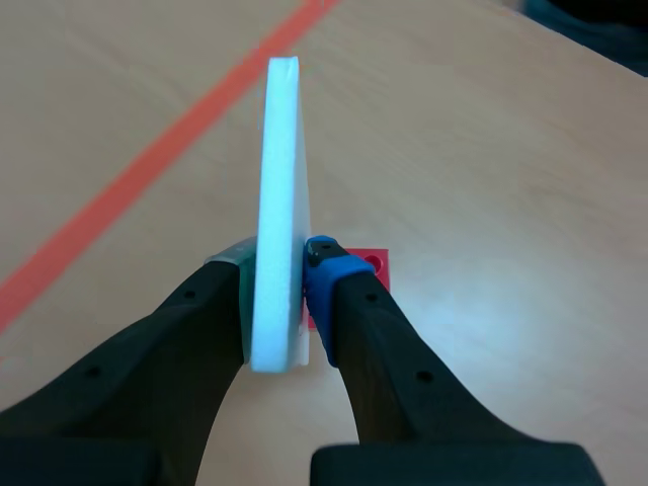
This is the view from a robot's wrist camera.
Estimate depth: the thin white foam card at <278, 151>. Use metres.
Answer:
0.096m
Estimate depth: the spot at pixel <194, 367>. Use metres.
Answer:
0.083m
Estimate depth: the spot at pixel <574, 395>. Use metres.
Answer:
0.222m
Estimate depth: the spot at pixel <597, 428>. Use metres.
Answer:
0.215m
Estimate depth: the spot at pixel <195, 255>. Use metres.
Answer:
0.227m
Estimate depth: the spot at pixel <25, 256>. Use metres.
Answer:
0.214m
